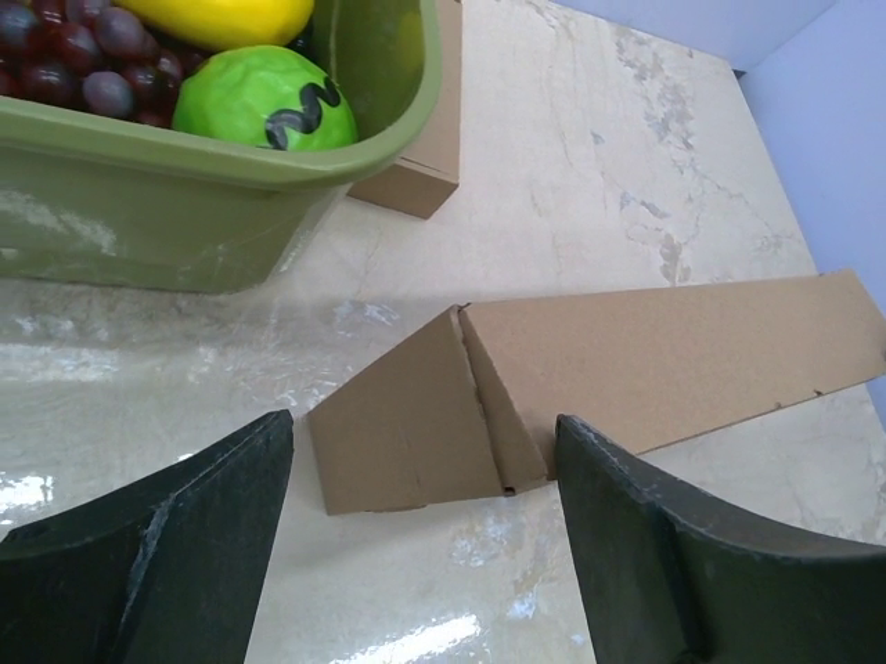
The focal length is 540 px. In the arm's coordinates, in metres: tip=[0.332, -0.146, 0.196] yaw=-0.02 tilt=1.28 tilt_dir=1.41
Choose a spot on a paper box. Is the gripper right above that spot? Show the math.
Paper box: pixel (447, 421)
Spot straight below the gripper: (286, 497)
Gap right in the image ≈ 0.024 m
Gap up in the image ≈ 0.011 m
Image right, in the arm's axes = (cos(yaw), sin(yaw)) = (cos(-0.02), sin(-0.02)) = (1.000, -0.020)
Image up, in the arm's axes = (-sin(yaw), cos(yaw)) = (0.020, 1.000)
Move = gap right * image right + gap up * image up = 0.024 * (1.000, -0.020) + 0.011 * (0.020, 1.000) = (0.024, 0.011) m
New position = tip + move = (0.332, -0.146) + (0.024, 0.011) = (0.356, -0.135) m
Distance to move = sqrt(0.024^2 + 0.011^2) = 0.026 m
Lined up (within 0.02 m)? 0.026 >= 0.02, so no
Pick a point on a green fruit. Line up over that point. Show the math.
Green fruit: pixel (256, 96)
Spot straight below the gripper: (286, 497)
Gap right in the image ≈ -0.057 m
Gap up in the image ≈ 0.140 m
Image right, in the arm's axes = (cos(yaw), sin(yaw)) = (cos(-0.02), sin(-0.02)) = (1.000, -0.020)
Image up, in the arm's axes = (-sin(yaw), cos(yaw)) = (0.020, 1.000)
Move = gap right * image right + gap up * image up = -0.057 * (1.000, -0.020) + 0.140 * (0.020, 1.000) = (-0.054, 0.141) m
New position = tip + move = (0.332, -0.146) + (-0.054, 0.141) = (0.278, -0.005) m
Distance to move = sqrt((-0.054)^2 + 0.141^2) = 0.151 m
Lined up to begin with (within 0.02 m)? 0.151 >= 0.02, so no
